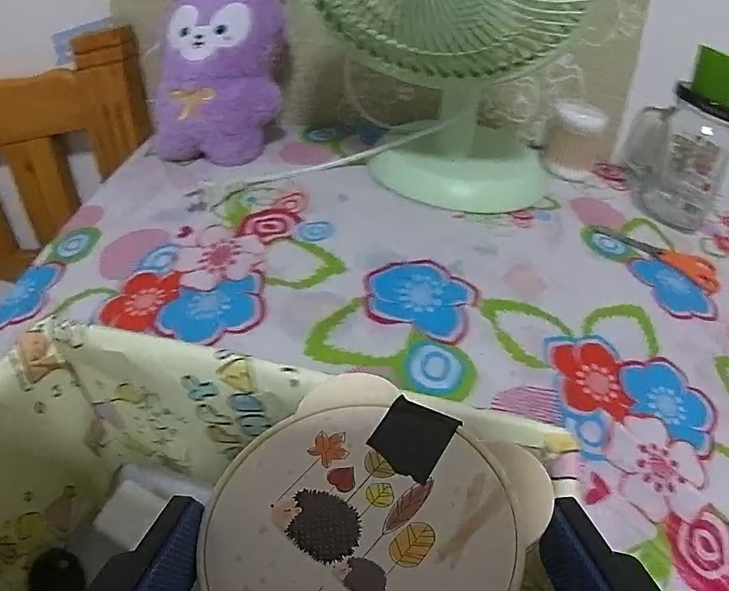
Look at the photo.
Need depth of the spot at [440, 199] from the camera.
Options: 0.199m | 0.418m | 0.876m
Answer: 0.418m
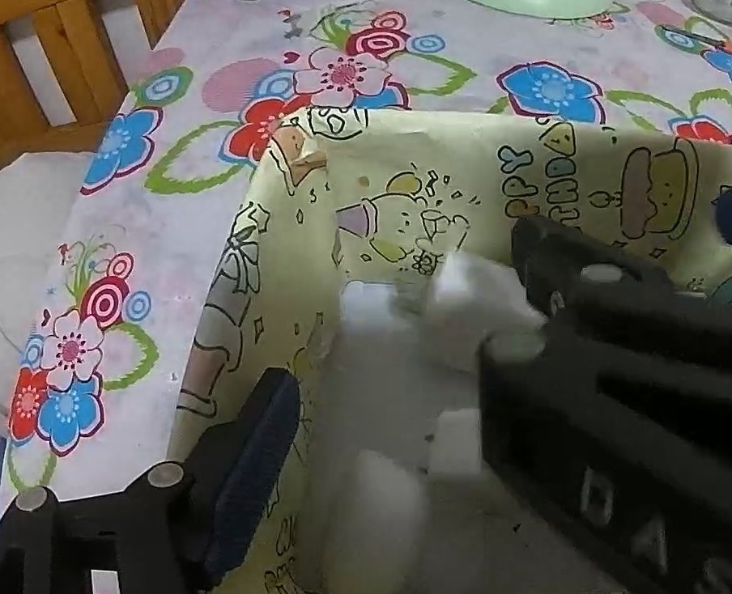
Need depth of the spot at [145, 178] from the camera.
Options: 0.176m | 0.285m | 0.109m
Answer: 0.285m
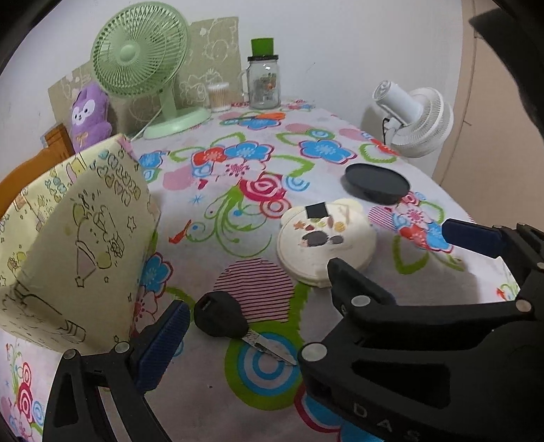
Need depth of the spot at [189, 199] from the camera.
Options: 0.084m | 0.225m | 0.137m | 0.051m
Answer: 0.225m
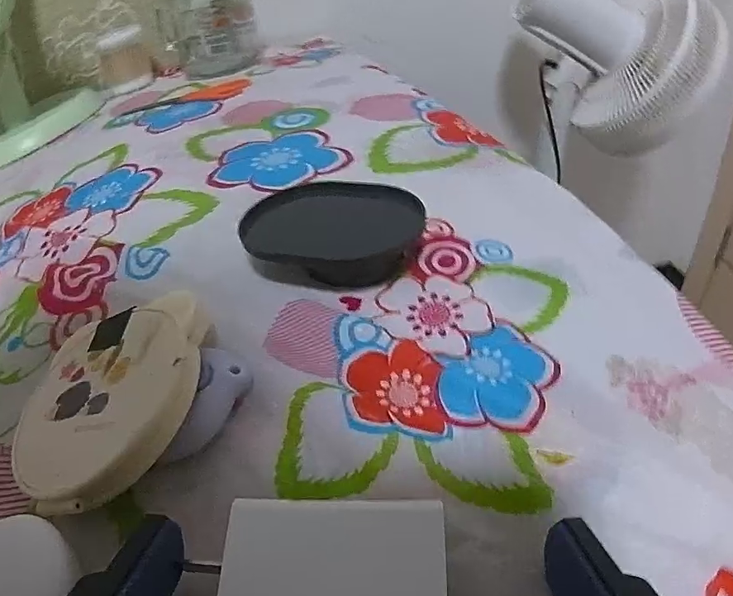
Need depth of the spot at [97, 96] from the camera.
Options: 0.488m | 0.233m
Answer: 0.488m
